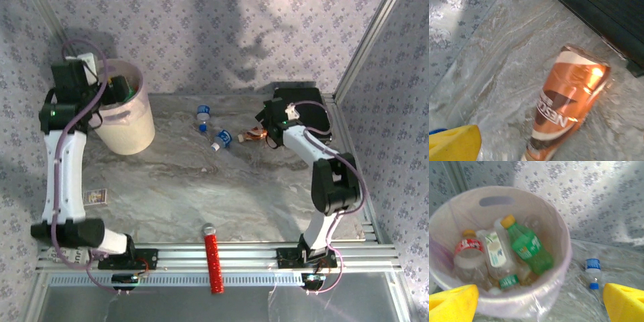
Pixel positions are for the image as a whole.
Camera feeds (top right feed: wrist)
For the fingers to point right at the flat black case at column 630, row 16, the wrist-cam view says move up.
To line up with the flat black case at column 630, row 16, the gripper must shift right.
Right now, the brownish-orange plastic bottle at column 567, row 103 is 70 mm from the gripper tips.
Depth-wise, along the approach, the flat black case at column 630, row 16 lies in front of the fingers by 73 mm.
